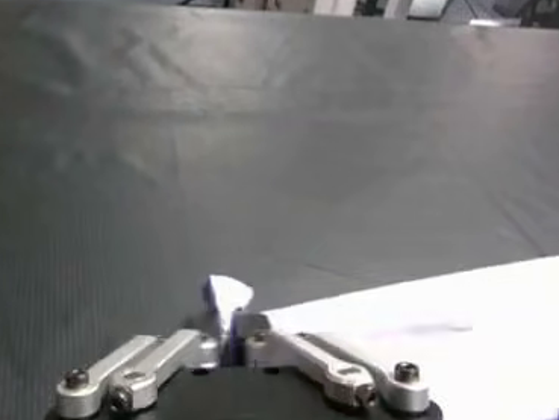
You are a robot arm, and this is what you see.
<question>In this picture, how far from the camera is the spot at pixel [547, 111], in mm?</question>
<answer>466 millimeters or so.</answer>
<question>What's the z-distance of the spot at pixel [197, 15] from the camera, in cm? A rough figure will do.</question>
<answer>47 centimeters or so.</answer>
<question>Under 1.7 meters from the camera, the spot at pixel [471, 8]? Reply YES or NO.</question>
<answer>NO</answer>
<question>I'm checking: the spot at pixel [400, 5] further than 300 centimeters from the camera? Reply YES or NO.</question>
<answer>NO</answer>
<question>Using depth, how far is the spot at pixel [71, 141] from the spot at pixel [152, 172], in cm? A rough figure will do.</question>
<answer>Straight line: 6 centimeters.</answer>
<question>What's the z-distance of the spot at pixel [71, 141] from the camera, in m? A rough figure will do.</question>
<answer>The camera is 0.30 meters from the spot at pixel [71, 141].</answer>
